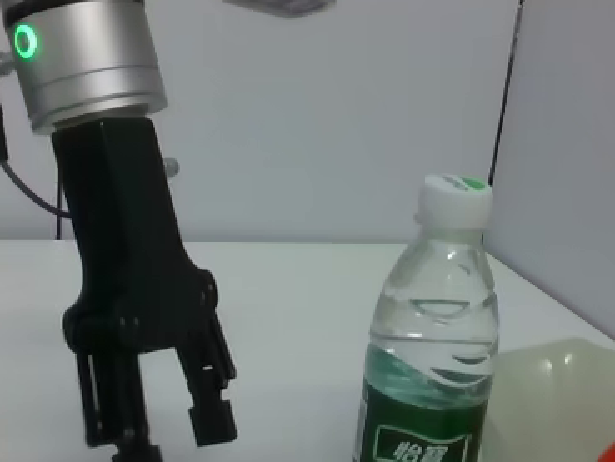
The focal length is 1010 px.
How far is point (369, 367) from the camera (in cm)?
46.4
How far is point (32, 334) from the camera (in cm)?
66.8
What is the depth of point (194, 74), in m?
0.858
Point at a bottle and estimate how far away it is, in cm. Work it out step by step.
Pixel: (429, 361)
Edges: (365, 357), (490, 377)
Size in pixels = sqrt((490 - 365)**2 + (377 - 357)**2) = 127 px
Real size ~ 5.7 cm
Depth = focal length * real size / size in pixels = 1010 * 5.7 / 127 = 45.3 cm
